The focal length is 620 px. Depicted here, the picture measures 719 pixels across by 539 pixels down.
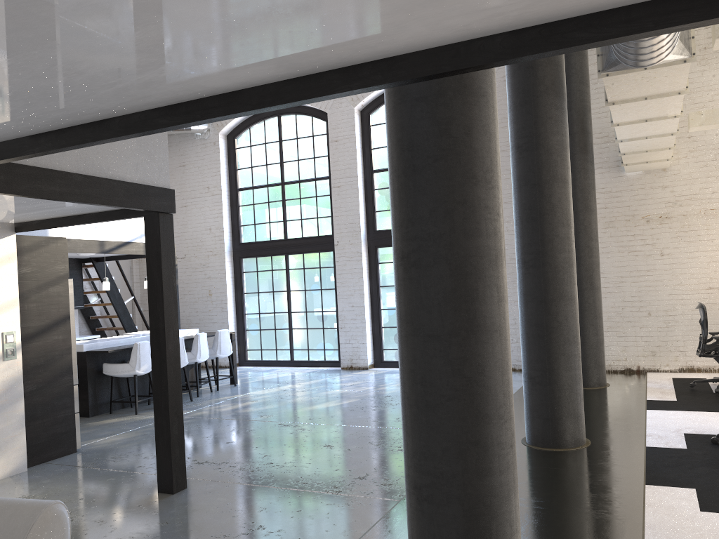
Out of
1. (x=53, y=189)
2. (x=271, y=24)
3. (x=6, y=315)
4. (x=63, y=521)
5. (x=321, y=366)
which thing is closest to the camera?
(x=271, y=24)

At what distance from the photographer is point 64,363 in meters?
6.24

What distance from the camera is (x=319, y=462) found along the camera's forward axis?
5.49 metres

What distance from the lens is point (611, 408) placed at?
7.00m

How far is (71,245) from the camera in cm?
866

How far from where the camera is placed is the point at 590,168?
329 inches

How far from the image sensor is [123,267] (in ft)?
43.2

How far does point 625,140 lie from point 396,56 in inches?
228

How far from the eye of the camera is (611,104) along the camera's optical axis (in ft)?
17.7

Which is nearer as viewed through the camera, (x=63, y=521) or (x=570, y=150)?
(x=63, y=521)

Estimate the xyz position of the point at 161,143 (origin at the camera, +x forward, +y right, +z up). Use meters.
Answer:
(4.92, -1.56, 1.07)

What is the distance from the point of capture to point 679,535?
361cm

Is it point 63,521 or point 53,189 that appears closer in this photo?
point 63,521

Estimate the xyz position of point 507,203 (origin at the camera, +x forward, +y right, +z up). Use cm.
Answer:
(1013, 240, 124)

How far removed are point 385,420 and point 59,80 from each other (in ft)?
18.4

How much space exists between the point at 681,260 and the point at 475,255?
7.62 meters

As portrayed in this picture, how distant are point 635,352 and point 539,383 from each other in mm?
4566

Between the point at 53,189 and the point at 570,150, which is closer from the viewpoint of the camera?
the point at 53,189

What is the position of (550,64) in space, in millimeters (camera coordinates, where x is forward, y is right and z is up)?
(5530, 1699, 1903)

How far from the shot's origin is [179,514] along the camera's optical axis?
439 cm

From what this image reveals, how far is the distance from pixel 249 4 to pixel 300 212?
417 inches

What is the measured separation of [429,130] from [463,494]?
159cm

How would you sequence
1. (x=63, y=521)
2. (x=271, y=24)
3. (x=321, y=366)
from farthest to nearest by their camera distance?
1. (x=321, y=366)
2. (x=63, y=521)
3. (x=271, y=24)
